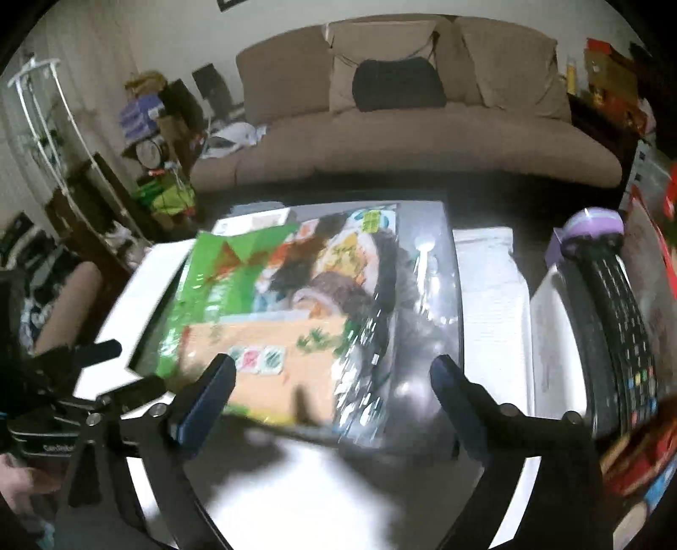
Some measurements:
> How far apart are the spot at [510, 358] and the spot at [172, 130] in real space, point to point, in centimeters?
Roughly 200.5 cm.
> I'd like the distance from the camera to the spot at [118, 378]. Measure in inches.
I'd estimate 13.7 in.
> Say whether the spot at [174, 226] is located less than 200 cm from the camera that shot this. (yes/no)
Yes
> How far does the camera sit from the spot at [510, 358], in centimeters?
The spot at [510, 358] sits about 24.4 cm away.
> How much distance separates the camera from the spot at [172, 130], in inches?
Depth: 51.2 in.
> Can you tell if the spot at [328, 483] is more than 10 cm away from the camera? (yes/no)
Yes
